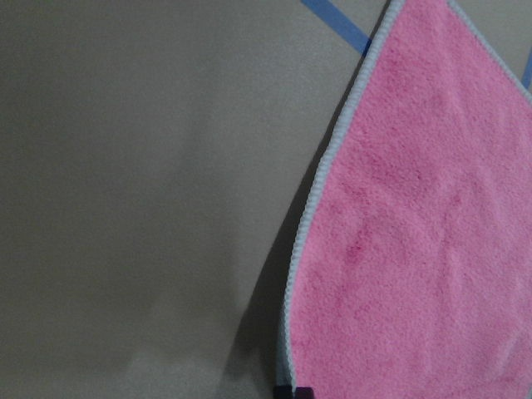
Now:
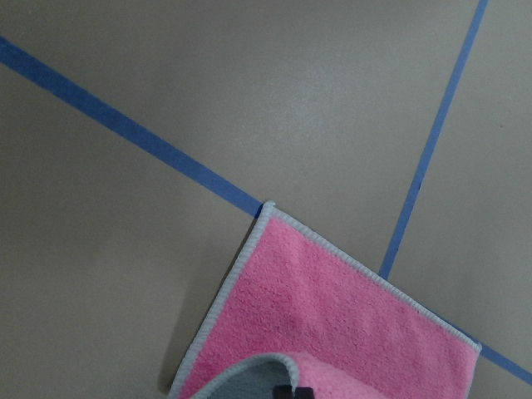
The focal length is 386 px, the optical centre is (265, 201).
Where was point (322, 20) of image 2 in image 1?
out of view
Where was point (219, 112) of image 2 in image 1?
out of view
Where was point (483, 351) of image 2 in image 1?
out of view
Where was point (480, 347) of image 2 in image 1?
out of view
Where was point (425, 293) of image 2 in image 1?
out of view
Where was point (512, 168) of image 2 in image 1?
out of view
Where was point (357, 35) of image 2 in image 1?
out of view
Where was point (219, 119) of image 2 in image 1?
out of view
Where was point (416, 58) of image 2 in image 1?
out of view
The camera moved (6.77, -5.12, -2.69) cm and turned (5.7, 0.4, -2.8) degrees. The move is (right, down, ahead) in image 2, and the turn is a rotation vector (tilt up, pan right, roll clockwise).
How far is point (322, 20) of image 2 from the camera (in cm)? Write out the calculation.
In image 1: out of view, so can't triangulate
Estimated depth ≈ 25.8 cm
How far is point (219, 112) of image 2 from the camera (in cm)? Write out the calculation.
In image 1: out of view, so can't triangulate
Estimated depth ≈ 22.3 cm
